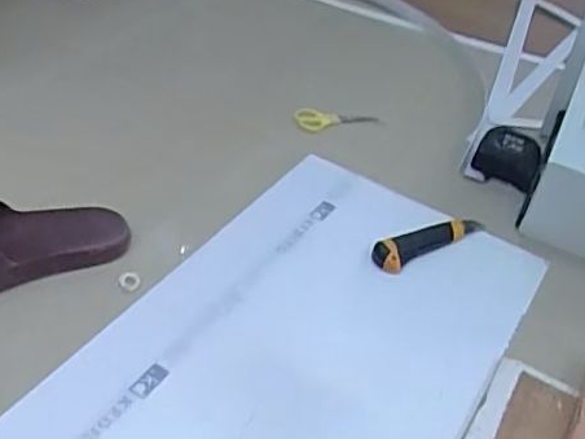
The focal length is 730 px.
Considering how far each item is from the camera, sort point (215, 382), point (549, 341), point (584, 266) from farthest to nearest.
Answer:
1. point (584, 266)
2. point (549, 341)
3. point (215, 382)

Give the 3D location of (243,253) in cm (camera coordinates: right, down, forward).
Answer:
(-5.3, 3.7, 79.6)

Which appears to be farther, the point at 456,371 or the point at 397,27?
the point at 397,27

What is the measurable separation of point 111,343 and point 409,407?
28.0cm

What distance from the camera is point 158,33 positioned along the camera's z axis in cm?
114.8

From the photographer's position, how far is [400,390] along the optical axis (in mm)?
679

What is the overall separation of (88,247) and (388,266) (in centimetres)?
32.1

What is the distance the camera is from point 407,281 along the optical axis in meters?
0.793

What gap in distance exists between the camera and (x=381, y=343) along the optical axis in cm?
72.0

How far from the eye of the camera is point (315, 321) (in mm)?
728

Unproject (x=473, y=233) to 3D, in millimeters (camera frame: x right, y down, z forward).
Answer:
(215, 17, 872)

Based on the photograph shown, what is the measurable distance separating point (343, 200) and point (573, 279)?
0.280 meters

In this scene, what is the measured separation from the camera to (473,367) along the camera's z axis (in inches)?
27.84

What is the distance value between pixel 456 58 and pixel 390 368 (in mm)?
721

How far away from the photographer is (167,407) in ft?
2.096

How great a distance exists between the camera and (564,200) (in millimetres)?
840

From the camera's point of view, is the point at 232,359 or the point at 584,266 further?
the point at 584,266

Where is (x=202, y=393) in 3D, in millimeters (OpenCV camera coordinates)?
(-81, 155, 653)

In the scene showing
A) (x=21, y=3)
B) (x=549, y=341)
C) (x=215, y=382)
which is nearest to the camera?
(x=215, y=382)

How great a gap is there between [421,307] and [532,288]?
14.3cm

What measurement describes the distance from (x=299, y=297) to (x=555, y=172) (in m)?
0.327

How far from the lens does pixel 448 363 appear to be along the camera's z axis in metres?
0.706

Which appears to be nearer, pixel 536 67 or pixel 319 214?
pixel 319 214
